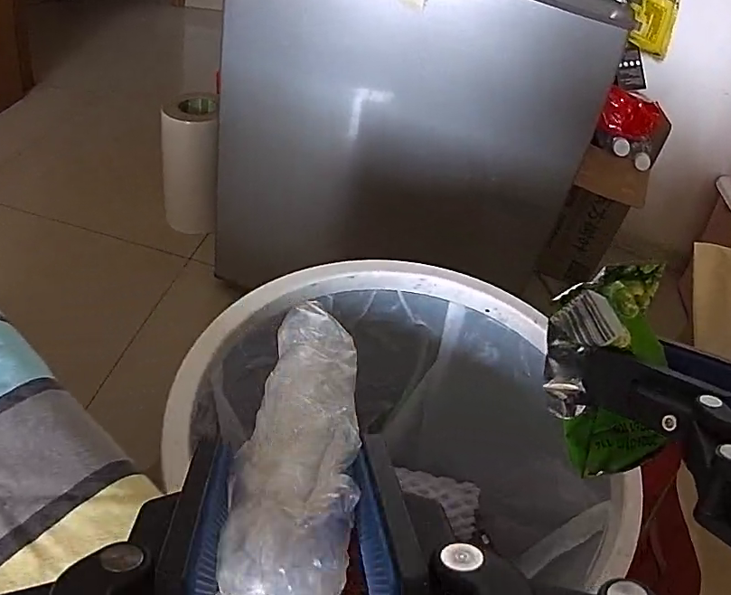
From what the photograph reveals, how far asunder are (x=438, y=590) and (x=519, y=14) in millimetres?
604

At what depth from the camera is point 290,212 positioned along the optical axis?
2.585 feet

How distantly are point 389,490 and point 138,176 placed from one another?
1.221 meters

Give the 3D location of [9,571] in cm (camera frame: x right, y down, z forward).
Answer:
(-11.0, 8.8, 13.4)

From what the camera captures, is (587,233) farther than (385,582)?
Yes

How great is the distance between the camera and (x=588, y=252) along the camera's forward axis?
3.616 feet

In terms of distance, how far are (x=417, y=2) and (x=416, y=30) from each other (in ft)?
0.111

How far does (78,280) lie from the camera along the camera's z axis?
2.959 ft

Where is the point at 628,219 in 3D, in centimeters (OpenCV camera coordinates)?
(65.5, -19.2, 126.0)

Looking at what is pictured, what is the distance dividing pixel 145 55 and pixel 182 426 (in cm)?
186.6

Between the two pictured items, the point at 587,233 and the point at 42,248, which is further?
the point at 587,233

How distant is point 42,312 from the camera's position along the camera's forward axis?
83.4 centimetres

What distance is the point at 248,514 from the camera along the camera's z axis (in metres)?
0.099

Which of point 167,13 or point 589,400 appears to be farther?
point 167,13

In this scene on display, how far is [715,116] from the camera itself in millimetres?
1016

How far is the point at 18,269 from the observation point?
0.892m

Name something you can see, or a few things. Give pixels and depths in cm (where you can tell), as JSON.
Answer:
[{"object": "crumpled clear plastic bag", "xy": [301, 444]}, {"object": "white round trash bin", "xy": [618, 533], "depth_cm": 23.3}, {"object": "green packet", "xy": [607, 316], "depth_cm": 16.3}, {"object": "silver fridge", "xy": [436, 37], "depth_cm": 57.7}, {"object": "paper roll", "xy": [191, 163], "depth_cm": 93.2}]

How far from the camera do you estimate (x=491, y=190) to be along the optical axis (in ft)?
2.280
